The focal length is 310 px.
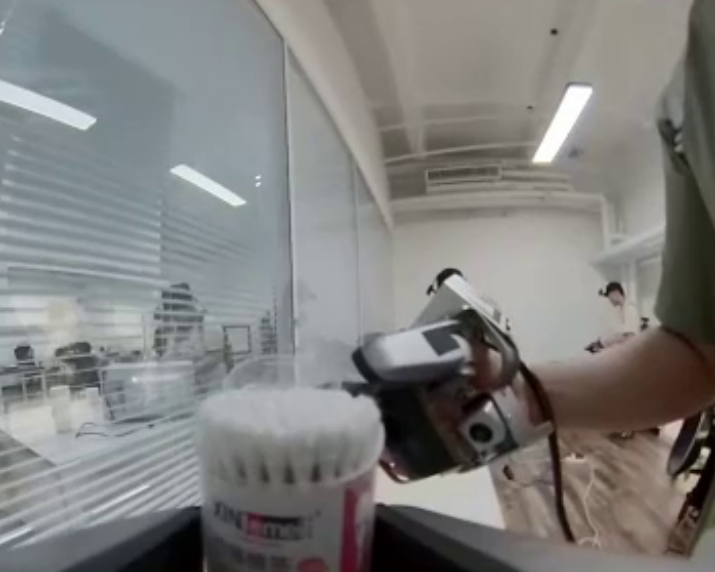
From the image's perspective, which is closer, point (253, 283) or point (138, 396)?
point (138, 396)

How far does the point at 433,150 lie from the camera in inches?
148.25

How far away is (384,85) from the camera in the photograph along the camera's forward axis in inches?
115.11

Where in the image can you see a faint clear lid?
(287, 380)

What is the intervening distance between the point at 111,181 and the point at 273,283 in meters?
0.55

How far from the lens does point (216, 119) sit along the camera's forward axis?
0.71 meters

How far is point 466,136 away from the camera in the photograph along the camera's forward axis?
141.64 inches

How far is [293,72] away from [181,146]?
92.5 cm

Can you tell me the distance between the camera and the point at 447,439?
0.22m

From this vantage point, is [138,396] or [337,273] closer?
[138,396]

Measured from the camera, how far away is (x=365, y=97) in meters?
3.04

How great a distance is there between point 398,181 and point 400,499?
4130 millimetres

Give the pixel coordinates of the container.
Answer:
(291, 527)

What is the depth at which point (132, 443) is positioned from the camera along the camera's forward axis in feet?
1.23

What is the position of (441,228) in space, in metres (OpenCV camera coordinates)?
(1.131, -0.781, 4.339)

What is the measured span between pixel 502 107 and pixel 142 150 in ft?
11.68

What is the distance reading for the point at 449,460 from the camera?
0.21 m

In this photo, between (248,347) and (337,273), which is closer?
(248,347)

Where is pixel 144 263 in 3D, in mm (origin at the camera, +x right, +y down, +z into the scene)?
(-368, -57, 470)
